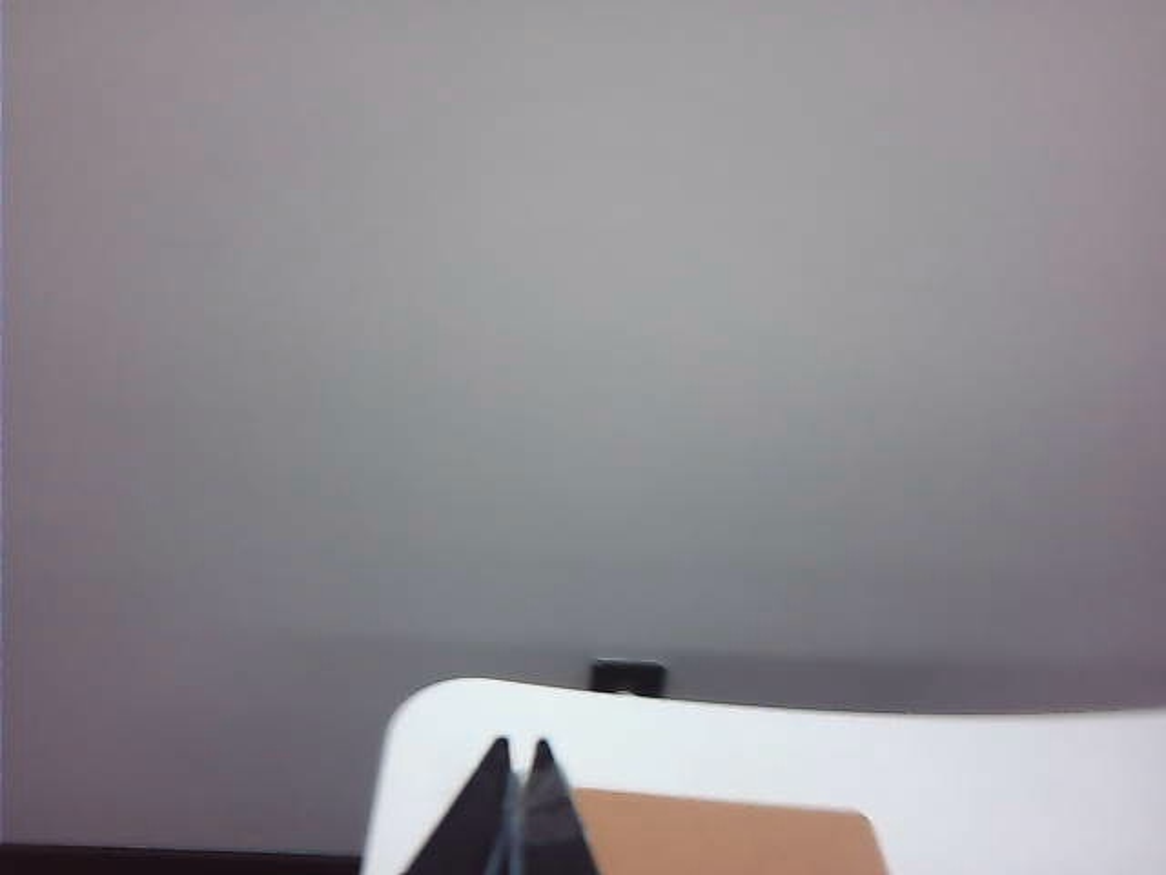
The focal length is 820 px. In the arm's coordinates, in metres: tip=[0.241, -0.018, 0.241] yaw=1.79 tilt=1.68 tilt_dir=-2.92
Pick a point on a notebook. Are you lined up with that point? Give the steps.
Notebook: at (729, 837)
Going straight down, the gripper lands: below the picture
Offset right in the picture ≈ 0.091 m
Offset up in the picture ≈ 0.254 m
Picture right, in the arm's axes = (cos(yaw), sin(yaw)) = (cos(1.79), sin(1.79)) = (-0.217, 0.976)
Picture up, in the arm's axes = (-sin(yaw), cos(yaw)) = (-0.976, -0.217)
Move = offset right × picture right + offset up × picture up = 0.091 × (-0.217, 0.976) + 0.254 × (-0.976, -0.217) = (-0.268, 0.034) m
New position = tip + move = (0.241, -0.018) + (-0.268, 0.034) = (-0.027, 0.016) m
Distance to move = √((-0.268)² + 0.034²) = 0.270 m
Lined up (within 0.02 m)? 0.270 ≥ 0.02, so no
